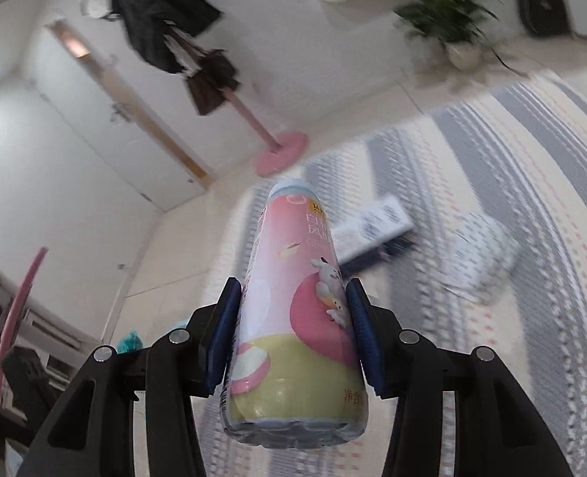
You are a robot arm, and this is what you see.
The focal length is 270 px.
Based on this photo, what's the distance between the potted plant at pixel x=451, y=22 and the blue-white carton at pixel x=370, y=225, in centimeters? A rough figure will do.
I'd say 120 cm.
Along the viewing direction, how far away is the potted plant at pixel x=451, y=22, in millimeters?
Around 722 mm.
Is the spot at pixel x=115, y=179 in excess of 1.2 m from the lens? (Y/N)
Y
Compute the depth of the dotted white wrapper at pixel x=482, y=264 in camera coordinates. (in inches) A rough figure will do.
Maybe 8 in.
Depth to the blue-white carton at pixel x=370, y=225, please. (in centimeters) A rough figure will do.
28 cm or so.
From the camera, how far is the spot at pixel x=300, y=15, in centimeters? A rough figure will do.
Close to 104 cm.
